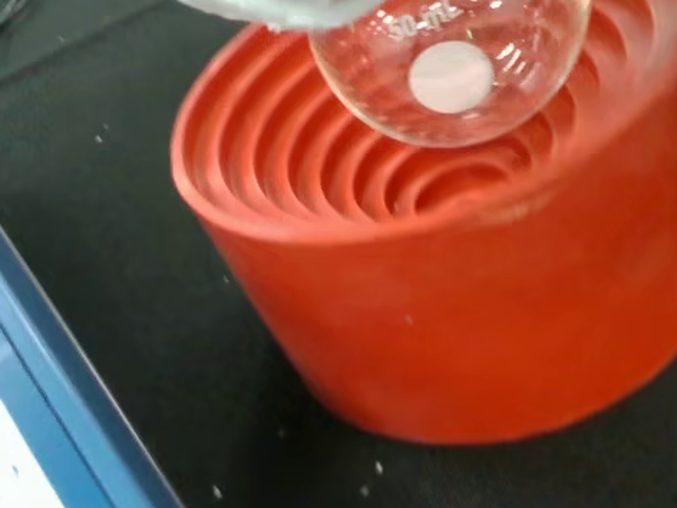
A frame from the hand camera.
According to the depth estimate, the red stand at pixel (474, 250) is 5 in from the camera.
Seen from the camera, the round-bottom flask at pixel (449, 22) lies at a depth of 6 in.
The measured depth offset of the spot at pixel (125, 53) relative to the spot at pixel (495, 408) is 7 in.
